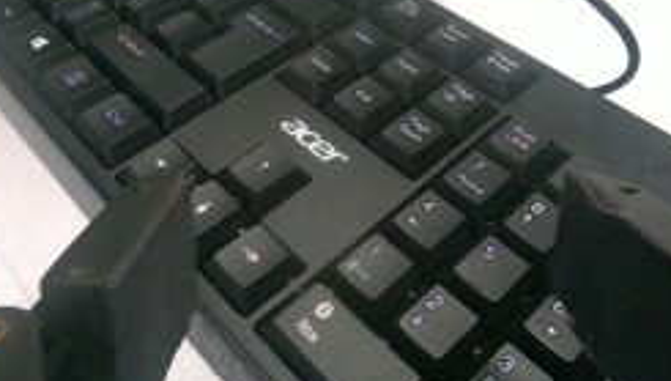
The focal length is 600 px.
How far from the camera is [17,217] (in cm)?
16.9

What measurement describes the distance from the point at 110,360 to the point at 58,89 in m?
0.132

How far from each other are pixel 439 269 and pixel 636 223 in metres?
0.067

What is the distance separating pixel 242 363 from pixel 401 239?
47 mm

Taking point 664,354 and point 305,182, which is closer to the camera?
point 664,354

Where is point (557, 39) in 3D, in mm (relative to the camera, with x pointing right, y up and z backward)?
(84, 57, -227)

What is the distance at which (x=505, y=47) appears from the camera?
0.614ft

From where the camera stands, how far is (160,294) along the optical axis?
0.083 metres

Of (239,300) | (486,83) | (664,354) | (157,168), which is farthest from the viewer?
(486,83)

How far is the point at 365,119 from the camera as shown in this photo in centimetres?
16.7

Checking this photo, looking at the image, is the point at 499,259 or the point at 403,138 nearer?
the point at 499,259

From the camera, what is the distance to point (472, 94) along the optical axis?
0.174 meters

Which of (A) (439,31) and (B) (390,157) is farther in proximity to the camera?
(A) (439,31)

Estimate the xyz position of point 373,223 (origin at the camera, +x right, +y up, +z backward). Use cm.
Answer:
(1.0, -0.8, -15.1)

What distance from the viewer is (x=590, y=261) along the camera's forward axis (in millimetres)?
89

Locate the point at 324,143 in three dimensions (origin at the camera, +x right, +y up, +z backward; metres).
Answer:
(-0.003, 0.013, -0.167)

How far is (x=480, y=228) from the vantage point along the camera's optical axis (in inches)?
5.96

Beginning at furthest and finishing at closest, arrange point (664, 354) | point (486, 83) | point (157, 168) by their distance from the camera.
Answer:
point (486, 83) → point (157, 168) → point (664, 354)

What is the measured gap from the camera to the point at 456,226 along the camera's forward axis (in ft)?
0.483

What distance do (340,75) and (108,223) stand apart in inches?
4.39

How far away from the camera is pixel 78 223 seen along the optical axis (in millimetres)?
168

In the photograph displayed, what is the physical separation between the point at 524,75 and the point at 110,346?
0.149 metres

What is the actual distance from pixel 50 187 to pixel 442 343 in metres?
0.123
